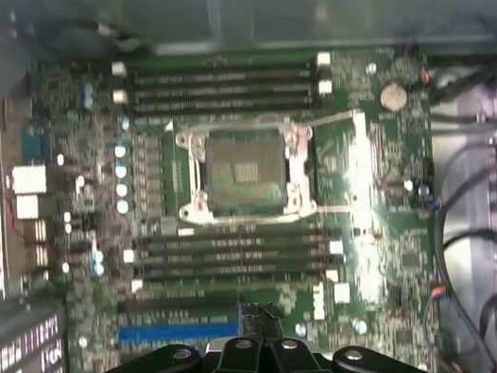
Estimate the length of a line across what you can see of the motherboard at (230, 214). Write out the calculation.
Physical size ≈ 28.8 cm
Edge pixels: (52, 221), (436, 208)
Size in pixels = √((436 − 52)² + (221 − 208)²) = 384 px
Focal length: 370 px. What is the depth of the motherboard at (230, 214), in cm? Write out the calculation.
Distance = focal length × physical size ÷ size in pixels = 370 × 28.8 ÷ 384 = 27.8 cm
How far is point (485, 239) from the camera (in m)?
0.30
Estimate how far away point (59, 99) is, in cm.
28.0
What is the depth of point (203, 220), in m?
0.28
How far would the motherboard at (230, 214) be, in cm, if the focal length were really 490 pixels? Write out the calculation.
Distance = focal length × physical size ÷ size in pixels = 490 × 28.8 ÷ 384 = 36.8 cm
